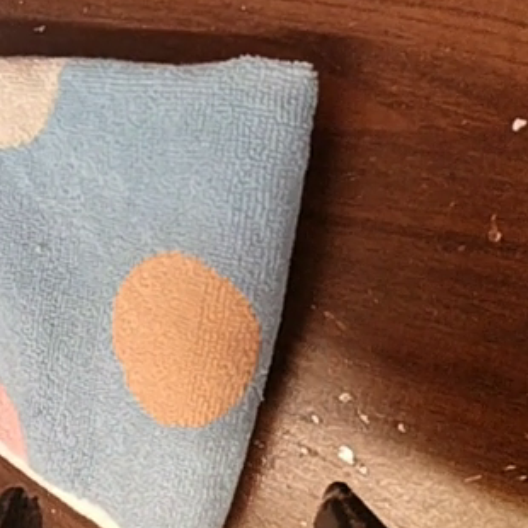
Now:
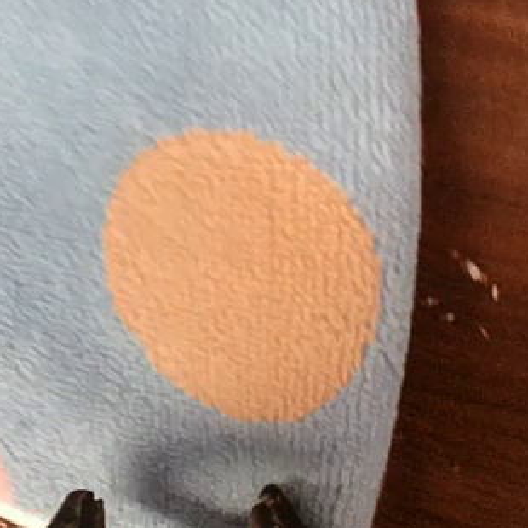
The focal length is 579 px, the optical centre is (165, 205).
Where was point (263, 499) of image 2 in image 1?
on the gripper
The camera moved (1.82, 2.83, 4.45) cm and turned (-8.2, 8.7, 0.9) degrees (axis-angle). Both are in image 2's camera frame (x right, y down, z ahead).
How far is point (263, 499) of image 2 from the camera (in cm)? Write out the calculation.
Same point in image 1: it moves with the camera, so can't triangulate
Estimated depth ≈ 8.6 cm
